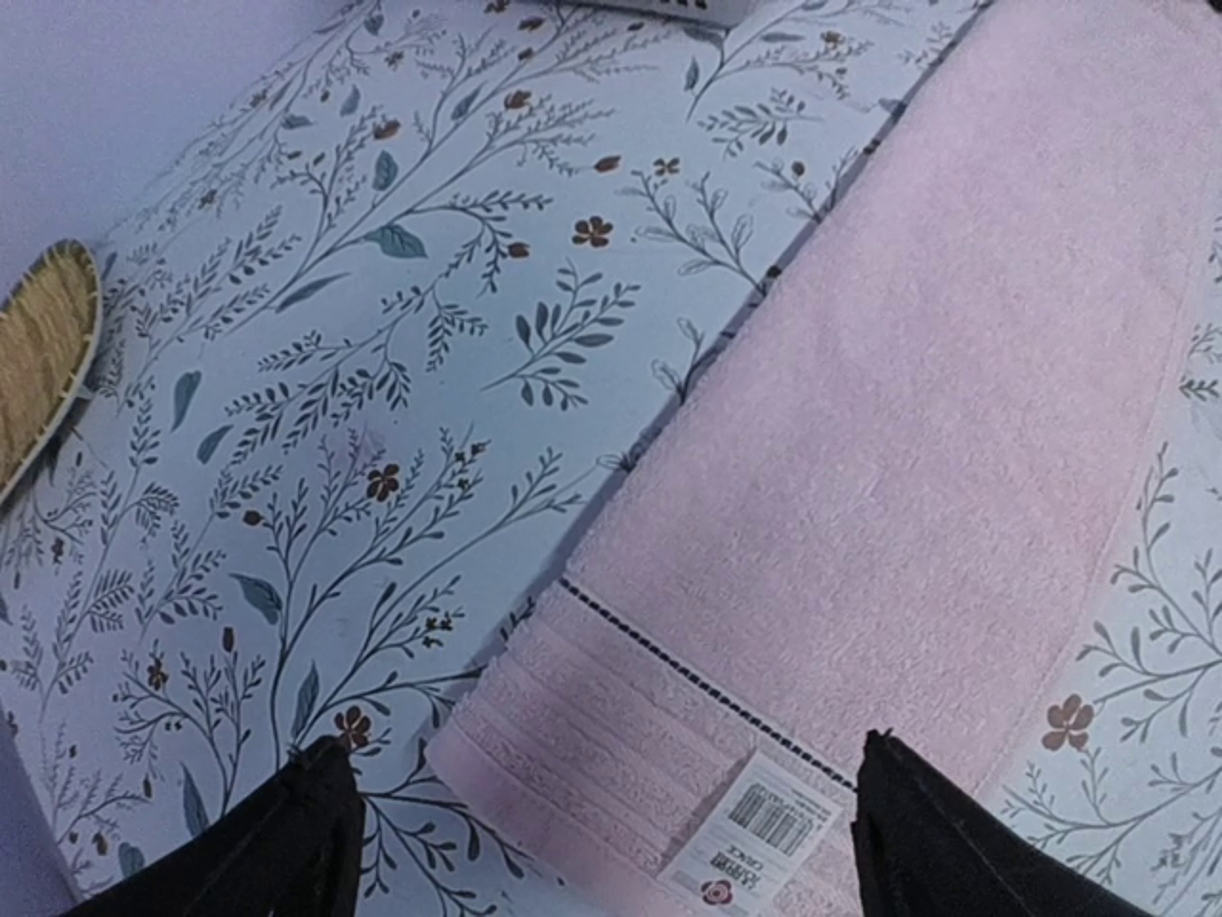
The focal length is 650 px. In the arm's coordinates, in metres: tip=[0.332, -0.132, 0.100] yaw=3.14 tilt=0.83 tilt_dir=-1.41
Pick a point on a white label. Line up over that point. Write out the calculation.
White label: at (770, 820)
Going straight down, the gripper lands at: (666, 735)
Gap right in the picture: about 0.031 m
Gap up in the picture: about -0.028 m
Picture right, in the arm's axes = (cos(yaw), sin(yaw)) = (cos(3.14), sin(3.14)) = (-1.000, 0.002)
Picture up, in the arm's axes = (-sin(yaw), cos(yaw)) = (-0.002, -1.000)
Move = gap right * picture right + gap up * picture up = 0.031 * (-1.000, 0.002) + (-0.028) * (-0.002, -1.000) = (-0.031, 0.028) m
Target = tip + move = (0.332, -0.132) + (-0.031, 0.028) = (0.301, -0.104) m
Distance to move = sqrt((-0.031)^2 + 0.028^2) = 0.042 m
Lined up already (within 0.02 m)? 0.042 >= 0.02, so no
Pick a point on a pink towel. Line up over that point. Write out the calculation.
Pink towel: at (854, 545)
Going straight down, the gripper lands at: (666, 735)
Gap right in the picture: about 0.060 m
Gap up in the picture: about 0.055 m
Picture right, in the arm's axes = (cos(yaw), sin(yaw)) = (cos(3.14), sin(3.14)) = (-1.000, 0.002)
Picture up, in the arm's axes = (-sin(yaw), cos(yaw)) = (-0.002, -1.000)
Move = gap right * picture right + gap up * picture up = 0.060 * (-1.000, 0.002) + 0.055 * (-0.002, -1.000) = (-0.060, -0.055) m
Target = tip + move = (0.332, -0.132) + (-0.060, -0.055) = (0.272, -0.187) m
Distance to move = sqrt((-0.060)^2 + (-0.055)^2) = 0.081 m
Lined up already (within 0.02 m)? 0.081 >= 0.02, so no
